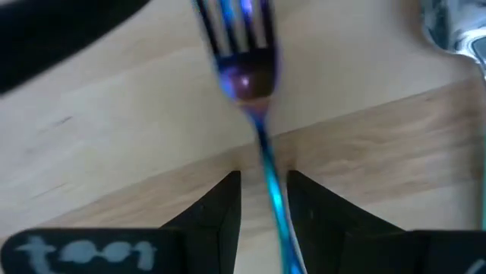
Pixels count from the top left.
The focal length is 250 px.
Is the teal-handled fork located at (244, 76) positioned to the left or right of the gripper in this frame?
left
